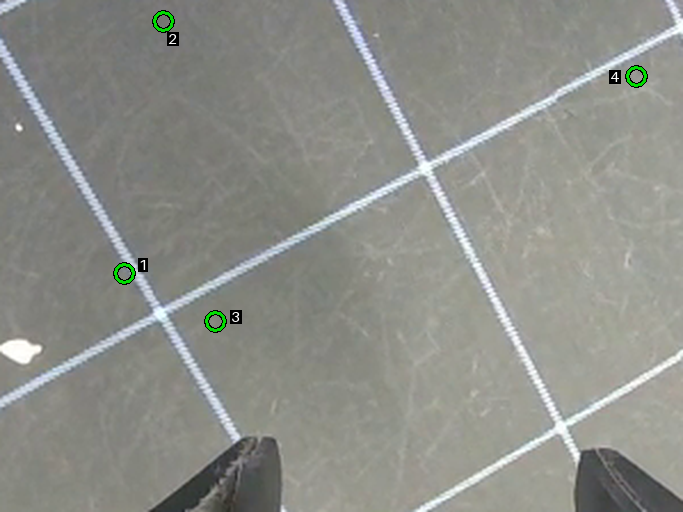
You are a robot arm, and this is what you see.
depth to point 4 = 0.326 m
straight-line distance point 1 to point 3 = 0.034 m
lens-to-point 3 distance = 0.317 m
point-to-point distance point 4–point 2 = 0.166 m
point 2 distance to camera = 0.313 m
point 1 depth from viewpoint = 0.314 m
